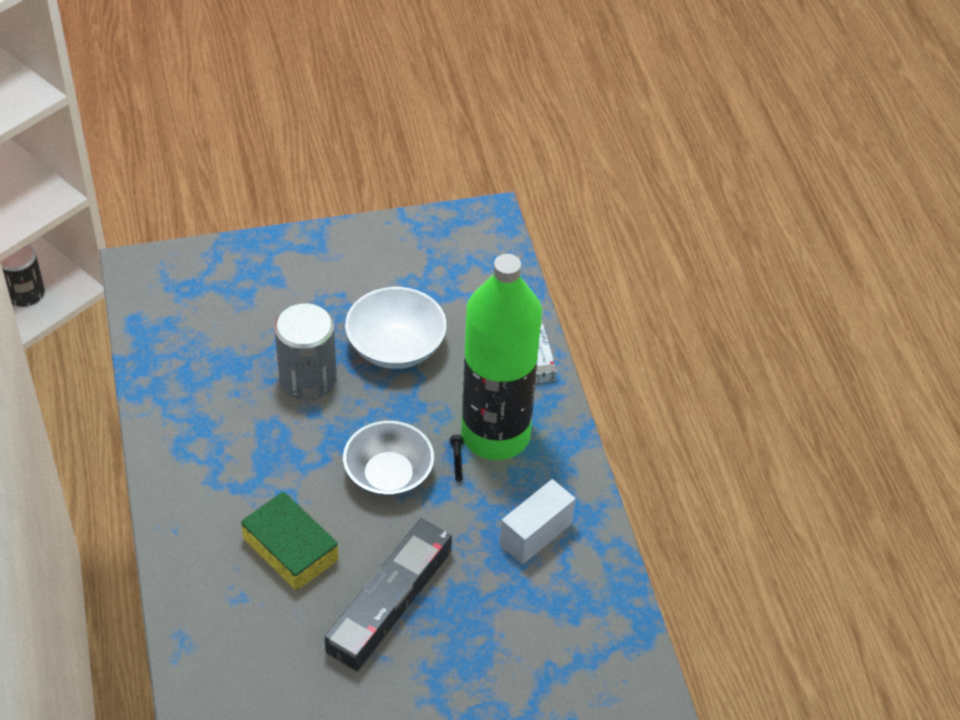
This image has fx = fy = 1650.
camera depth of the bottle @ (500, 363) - 1.92 m
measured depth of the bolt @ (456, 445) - 2.06 m
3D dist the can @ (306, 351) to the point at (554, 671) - 0.50 m
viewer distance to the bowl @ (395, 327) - 2.20 m
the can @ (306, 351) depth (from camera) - 2.04 m
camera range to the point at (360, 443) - 2.05 m
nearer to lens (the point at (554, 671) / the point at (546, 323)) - The point at (554, 671)
